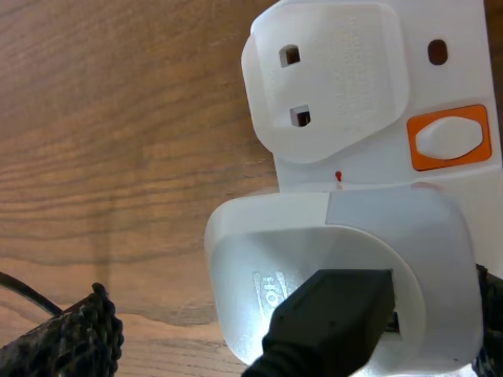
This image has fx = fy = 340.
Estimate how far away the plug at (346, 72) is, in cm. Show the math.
Actual size: about 4.6 cm
Opposite edges: (246, 90), (405, 62)
Apparent size = sqrt((405 - 246)^2 + (90 - 62)^2) = 161 px
Depth = focal length * actual size / apparent size = 340 * 4.6 / 161 = 9.7 cm
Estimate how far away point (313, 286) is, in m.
0.07
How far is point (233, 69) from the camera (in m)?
0.14
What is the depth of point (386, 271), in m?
0.07
